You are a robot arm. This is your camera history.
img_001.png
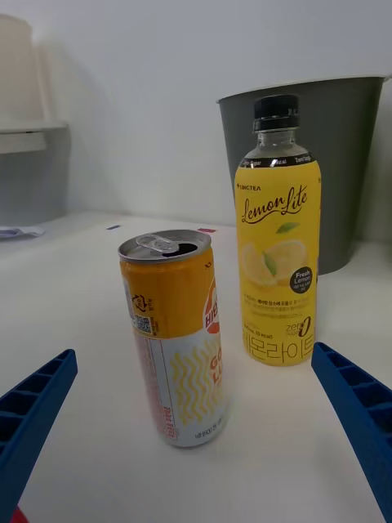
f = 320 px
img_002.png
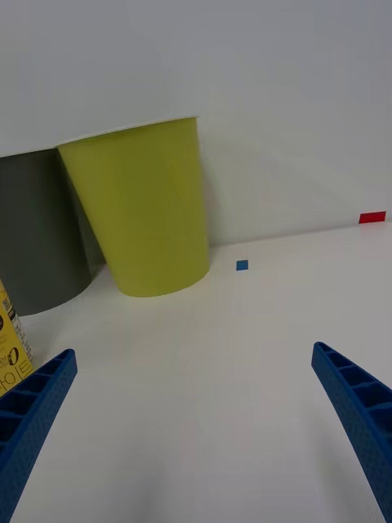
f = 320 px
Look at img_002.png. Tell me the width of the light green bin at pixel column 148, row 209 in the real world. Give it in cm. roughly 16.6 centimetres
